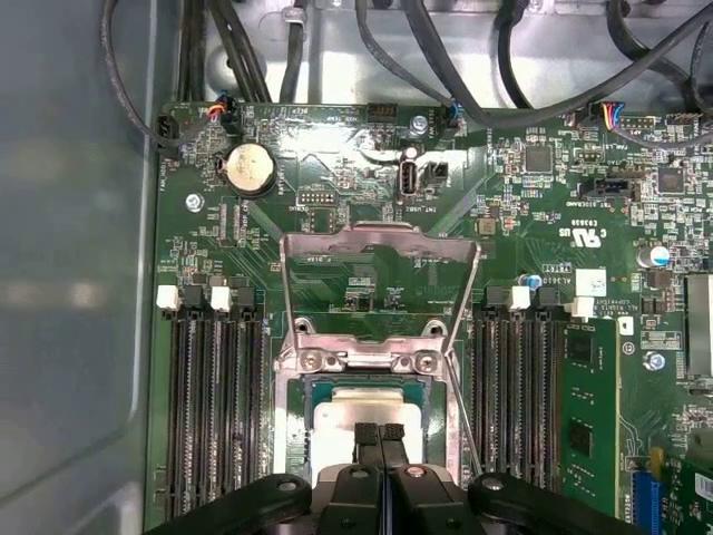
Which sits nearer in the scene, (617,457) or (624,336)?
(617,457)

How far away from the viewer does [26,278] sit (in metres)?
0.12

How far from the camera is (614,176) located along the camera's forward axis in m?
0.19

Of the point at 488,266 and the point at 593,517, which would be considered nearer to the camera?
the point at 593,517

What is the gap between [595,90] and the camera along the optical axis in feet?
0.59

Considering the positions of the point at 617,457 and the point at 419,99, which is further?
the point at 419,99

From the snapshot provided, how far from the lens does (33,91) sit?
0.379ft

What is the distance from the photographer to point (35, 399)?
0.12m

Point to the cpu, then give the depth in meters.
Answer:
[334,429], 0.170 meters

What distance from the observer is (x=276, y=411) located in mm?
180

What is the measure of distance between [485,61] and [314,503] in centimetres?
19.6

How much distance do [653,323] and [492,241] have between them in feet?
0.25

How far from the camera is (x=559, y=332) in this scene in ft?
0.58

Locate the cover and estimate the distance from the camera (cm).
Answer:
(380, 237), 13.0 cm

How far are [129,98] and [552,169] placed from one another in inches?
6.82

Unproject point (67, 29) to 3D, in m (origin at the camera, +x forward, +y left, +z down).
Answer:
(0.129, 0.085, -0.072)

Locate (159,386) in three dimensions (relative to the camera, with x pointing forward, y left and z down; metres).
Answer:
(0.180, 0.080, 0.047)

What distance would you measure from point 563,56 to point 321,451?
20.7 cm

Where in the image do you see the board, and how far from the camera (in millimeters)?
(334, 156), 188 millimeters

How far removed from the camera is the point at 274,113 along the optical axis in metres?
0.19
